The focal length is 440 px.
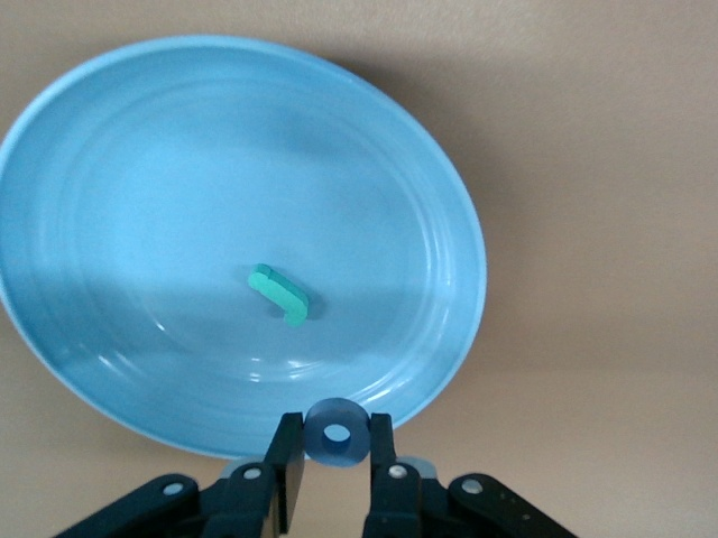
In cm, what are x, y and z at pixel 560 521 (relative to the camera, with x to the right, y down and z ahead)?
(14.1, 17.7, 30.7)

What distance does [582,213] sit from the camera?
19.2 cm

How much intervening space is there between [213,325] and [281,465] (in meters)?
0.101

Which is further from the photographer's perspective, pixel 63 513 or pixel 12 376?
pixel 63 513

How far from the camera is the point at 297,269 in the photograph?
0.640ft

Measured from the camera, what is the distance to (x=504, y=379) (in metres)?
0.238

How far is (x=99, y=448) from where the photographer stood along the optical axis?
0.252 meters

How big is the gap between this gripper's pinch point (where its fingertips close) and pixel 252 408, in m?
0.078

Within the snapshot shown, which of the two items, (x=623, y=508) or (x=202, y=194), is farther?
(x=623, y=508)

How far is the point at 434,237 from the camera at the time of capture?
182 mm

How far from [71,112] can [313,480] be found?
23.4 cm

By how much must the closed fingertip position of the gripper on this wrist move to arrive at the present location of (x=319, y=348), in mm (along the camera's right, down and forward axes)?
(-11, -25, 52)

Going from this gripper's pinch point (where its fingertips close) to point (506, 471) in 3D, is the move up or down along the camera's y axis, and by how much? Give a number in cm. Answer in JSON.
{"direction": "down", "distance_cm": 6.4}

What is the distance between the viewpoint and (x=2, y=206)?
6.16 inches

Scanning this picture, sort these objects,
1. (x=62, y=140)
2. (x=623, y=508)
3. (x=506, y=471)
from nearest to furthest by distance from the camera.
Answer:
(x=62, y=140) < (x=506, y=471) < (x=623, y=508)

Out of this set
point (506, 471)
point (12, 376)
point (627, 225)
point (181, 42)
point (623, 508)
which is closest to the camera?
point (181, 42)

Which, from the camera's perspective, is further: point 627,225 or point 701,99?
point 627,225

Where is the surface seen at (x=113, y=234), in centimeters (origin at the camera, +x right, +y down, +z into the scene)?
(-10.5, -1.7, 18.2)

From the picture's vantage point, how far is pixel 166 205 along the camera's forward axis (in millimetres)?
178

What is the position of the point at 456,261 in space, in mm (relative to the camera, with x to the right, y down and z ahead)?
(39, -5, 182)

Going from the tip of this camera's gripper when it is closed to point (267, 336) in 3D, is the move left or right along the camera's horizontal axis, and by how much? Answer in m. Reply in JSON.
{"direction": "left", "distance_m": 0.036}

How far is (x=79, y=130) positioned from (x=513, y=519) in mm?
181

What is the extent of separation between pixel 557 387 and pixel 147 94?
242 mm

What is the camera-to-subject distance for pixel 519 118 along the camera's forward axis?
171 millimetres

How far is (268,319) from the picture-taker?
20.8 cm

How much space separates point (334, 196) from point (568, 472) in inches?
9.40
